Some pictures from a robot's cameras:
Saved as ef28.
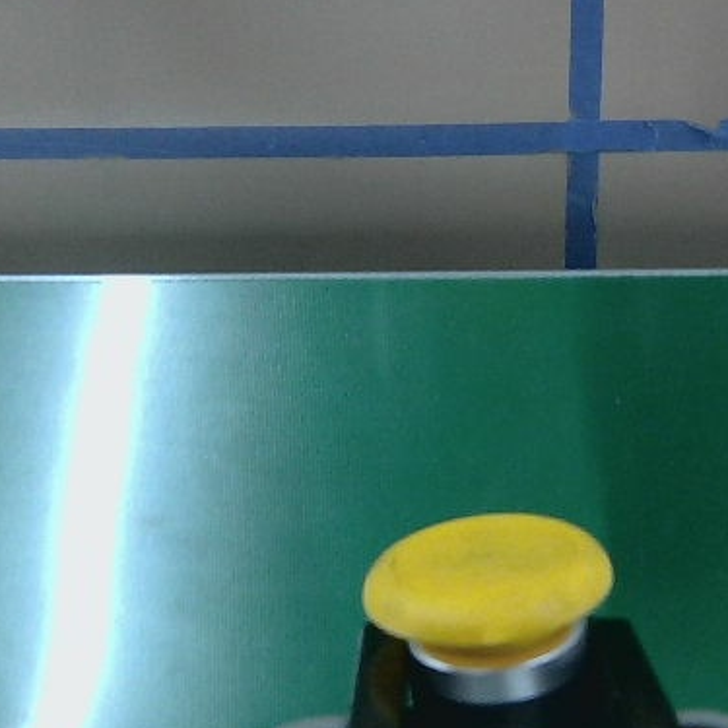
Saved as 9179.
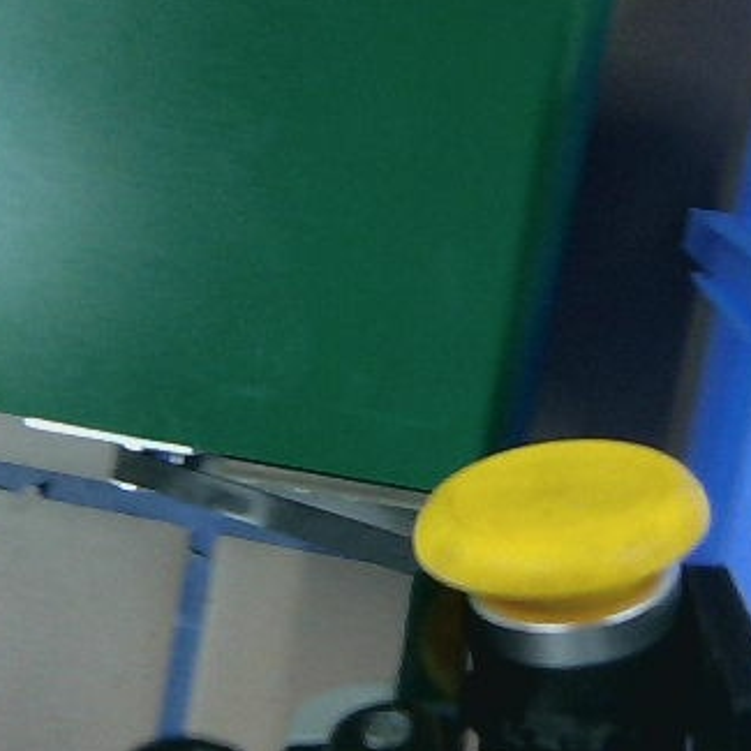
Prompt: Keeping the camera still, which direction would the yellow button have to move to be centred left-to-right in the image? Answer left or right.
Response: left

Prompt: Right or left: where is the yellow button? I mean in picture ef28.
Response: right

